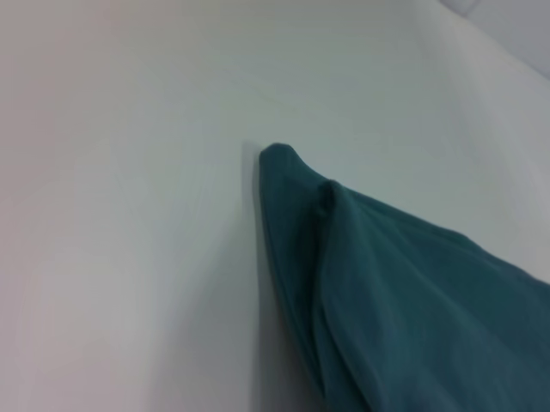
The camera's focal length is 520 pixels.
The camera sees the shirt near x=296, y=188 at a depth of 0.33 m.
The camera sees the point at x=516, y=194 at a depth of 0.55 m.
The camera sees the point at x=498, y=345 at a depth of 0.35 m.
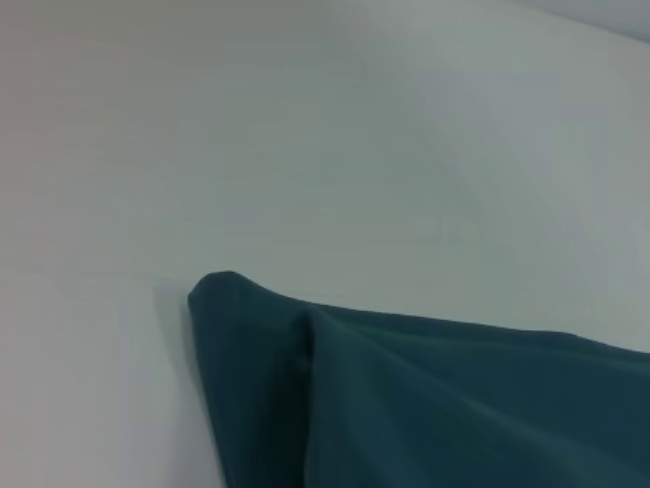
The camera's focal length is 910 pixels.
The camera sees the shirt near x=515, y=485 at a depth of 0.32 m.
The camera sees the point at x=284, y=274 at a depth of 0.39 m.
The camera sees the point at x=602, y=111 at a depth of 0.79 m.
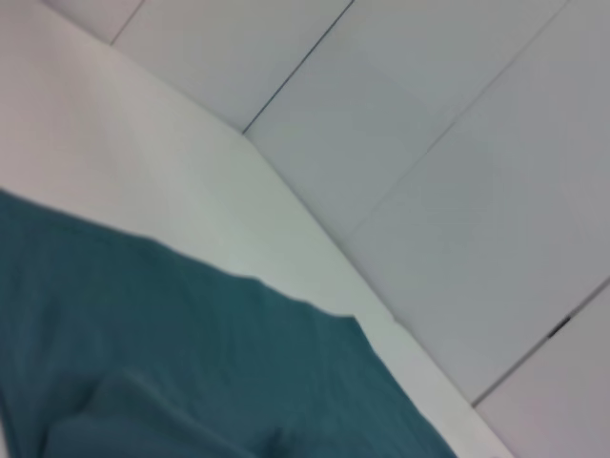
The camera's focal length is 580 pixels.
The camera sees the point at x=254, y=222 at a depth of 0.83 m.
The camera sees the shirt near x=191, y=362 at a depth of 0.41 m.
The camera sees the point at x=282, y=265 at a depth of 0.77 m.
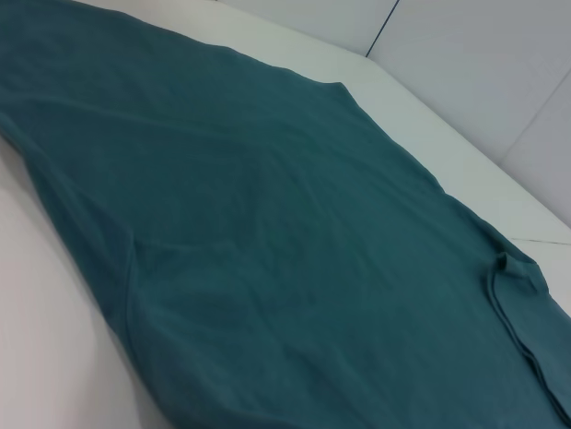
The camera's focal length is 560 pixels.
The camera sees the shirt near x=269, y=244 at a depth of 0.41 m.
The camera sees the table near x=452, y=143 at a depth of 0.94 m.
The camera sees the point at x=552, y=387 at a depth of 0.43 m.
